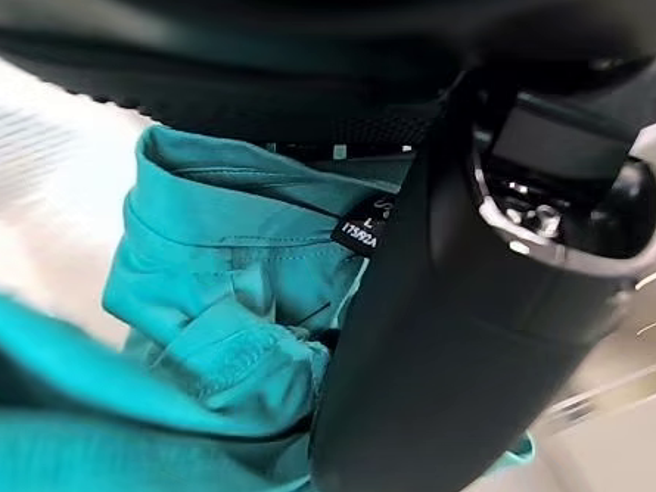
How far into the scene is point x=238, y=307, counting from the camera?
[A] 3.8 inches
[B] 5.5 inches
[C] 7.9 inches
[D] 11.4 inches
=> [A]
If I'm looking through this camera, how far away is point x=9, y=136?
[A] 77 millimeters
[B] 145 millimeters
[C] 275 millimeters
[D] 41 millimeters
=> [C]
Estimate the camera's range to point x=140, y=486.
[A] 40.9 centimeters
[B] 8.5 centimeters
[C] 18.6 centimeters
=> [B]
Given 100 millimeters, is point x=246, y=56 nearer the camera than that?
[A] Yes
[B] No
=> [A]
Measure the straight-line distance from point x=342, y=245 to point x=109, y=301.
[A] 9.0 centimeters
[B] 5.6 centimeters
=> [B]
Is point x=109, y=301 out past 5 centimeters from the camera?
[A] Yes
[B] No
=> [A]
